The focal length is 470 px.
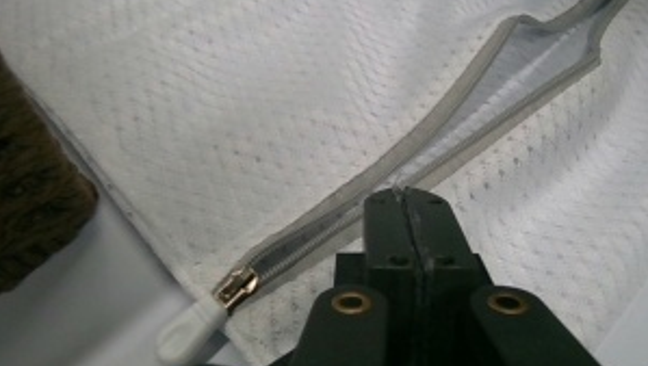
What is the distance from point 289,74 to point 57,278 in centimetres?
10.1

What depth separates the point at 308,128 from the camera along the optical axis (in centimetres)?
16.4

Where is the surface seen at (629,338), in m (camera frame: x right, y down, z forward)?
(0.086, 0.044, 0.124)

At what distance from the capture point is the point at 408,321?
0.079 m

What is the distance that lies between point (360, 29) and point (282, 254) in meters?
0.106

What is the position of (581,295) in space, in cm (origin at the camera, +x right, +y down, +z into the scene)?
(7.5, 3.3, 13.1)

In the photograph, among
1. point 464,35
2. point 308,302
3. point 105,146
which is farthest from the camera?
point 464,35

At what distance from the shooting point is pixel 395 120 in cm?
16.6

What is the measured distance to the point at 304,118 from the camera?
0.167 metres

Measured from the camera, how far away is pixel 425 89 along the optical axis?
0.173 metres

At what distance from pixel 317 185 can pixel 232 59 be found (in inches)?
2.58

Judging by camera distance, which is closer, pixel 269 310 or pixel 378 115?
pixel 269 310

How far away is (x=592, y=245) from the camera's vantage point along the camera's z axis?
0.143 metres

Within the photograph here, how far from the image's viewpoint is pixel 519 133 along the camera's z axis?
0.517ft

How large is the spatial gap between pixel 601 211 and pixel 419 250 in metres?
0.100

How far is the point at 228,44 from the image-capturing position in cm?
18.7

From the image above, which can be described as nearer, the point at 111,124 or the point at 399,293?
the point at 399,293

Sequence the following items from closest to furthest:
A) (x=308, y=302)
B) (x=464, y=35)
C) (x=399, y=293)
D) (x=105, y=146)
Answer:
(x=399, y=293) → (x=308, y=302) → (x=105, y=146) → (x=464, y=35)

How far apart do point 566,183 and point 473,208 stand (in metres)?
0.038

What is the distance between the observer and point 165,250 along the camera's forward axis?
0.444 feet

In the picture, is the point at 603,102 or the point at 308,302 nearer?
the point at 308,302

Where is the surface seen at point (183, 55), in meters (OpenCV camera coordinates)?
(-0.053, -0.048, 0.183)
